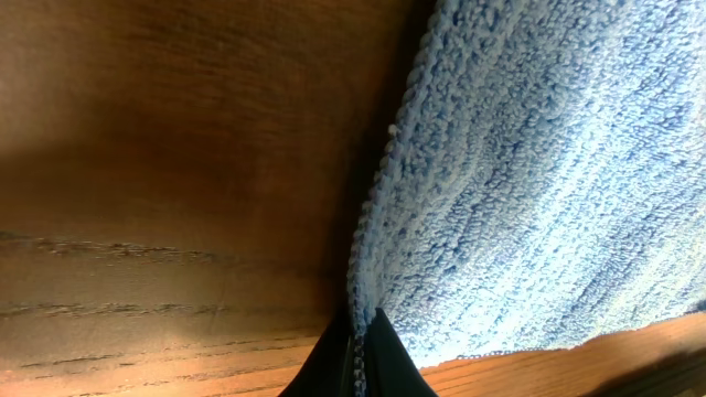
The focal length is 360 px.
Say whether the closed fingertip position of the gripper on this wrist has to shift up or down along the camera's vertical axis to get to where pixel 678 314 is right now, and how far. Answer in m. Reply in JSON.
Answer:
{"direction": "down", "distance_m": 0.042}

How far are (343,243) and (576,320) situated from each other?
0.460ft

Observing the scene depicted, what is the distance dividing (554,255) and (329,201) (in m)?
0.092

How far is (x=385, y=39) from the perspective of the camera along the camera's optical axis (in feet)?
0.210

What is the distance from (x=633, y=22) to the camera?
0.083m

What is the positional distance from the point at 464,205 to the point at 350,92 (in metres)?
0.045

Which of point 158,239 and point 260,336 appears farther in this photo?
point 260,336

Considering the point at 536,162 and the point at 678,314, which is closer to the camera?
the point at 536,162

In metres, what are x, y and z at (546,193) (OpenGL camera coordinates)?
(0.056, 0.002, -0.104)

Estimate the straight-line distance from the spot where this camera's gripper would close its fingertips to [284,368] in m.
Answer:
0.024

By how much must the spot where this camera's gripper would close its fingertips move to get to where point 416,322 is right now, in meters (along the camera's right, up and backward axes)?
(0.020, -0.005, -0.017)

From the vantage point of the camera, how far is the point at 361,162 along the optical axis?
75 mm

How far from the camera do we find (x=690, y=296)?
219 mm

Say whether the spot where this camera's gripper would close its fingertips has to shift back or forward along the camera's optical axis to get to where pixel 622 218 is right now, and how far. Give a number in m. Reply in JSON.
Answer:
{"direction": "forward", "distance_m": 0.036}

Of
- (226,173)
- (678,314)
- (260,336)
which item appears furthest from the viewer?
(678,314)

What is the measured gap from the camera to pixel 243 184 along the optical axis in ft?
0.221

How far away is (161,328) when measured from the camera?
0.247ft

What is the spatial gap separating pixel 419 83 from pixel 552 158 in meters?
0.051

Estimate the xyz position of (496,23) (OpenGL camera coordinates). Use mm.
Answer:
(27, 34, -68)

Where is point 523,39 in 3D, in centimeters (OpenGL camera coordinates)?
(3.5, 3.3, -7.3)

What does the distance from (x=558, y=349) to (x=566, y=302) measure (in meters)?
0.046

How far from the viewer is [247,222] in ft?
0.234

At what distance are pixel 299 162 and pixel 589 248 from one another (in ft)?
0.393

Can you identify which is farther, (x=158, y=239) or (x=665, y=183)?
(x=665, y=183)

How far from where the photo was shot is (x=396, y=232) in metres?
0.087

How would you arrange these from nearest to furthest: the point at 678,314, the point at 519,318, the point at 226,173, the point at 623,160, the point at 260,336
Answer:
the point at 226,173 < the point at 260,336 < the point at 623,160 < the point at 519,318 < the point at 678,314

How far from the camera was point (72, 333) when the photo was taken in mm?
68
